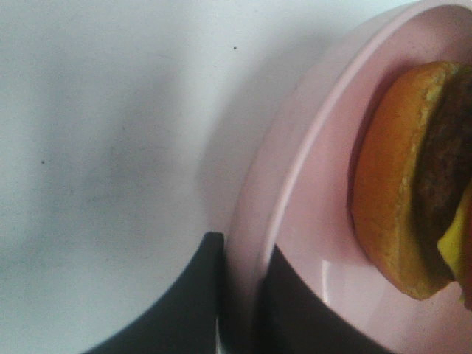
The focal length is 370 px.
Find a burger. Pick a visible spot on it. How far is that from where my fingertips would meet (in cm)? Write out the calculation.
Where the fingertips would meet: pixel (236, 258), depth ≈ 12.0 cm
Burger: pixel (413, 184), depth ≈ 13.7 cm
Ahead = object depth − fingertip depth = 13.7 − 12.0 = 1.7 cm
Right of the fingertips ≈ 6.5 cm
Down from the fingertips ≈ -2.3 cm
Total distance = √(ahead² + right² + down²) = √(1.7² + 6.5² + (-2.3)²) = 7.1 cm
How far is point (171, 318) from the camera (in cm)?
6.9
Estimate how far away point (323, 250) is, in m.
0.150
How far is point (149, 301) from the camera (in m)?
0.157
